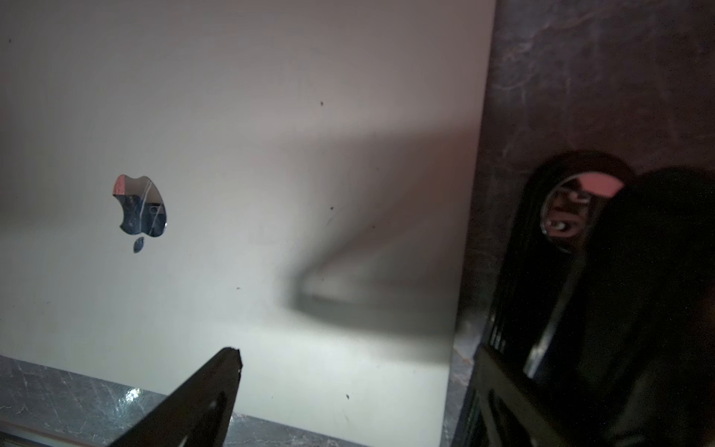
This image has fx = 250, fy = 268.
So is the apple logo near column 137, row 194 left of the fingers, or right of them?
left
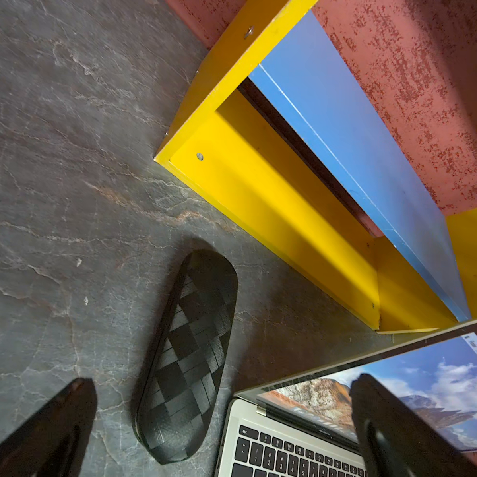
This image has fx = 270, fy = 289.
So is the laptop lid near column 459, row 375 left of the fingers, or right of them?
right
